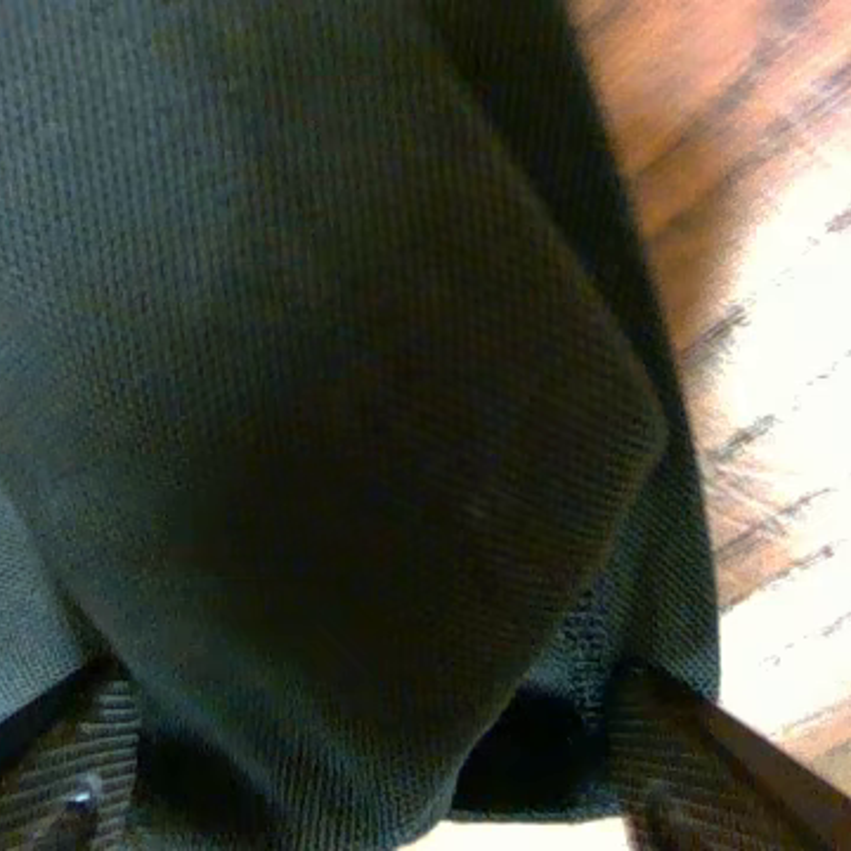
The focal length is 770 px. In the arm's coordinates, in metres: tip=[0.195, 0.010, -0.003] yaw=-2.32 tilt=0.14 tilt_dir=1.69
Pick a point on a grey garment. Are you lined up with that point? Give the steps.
Grey garment: pixel (128, 329)
Going straight down, the gripper lands at: (369, 703)
Gap right in the image ≈ -0.024 m
Gap up in the image ≈ 0.048 m
Image right, in the arm's axes = (cos(yaw), sin(yaw)) = (cos(-2.32), sin(-2.32)) = (-0.681, -0.732)
Image up, in the arm's axes = (-sin(yaw), cos(yaw)) = (0.732, -0.681)
Move = gap right × image right + gap up × image up = -0.024 × (-0.681, -0.732) + 0.048 × (0.732, -0.681) = (0.051, -0.015) m
Target = tip + move = (0.195, 0.010) + (0.051, -0.015) = (0.246, -0.005) m
Distance to move = √(0.051² + (-0.015)²) = 0.053 m
Lined up (within 0.02 m)? 0.053 ≥ 0.02, so no
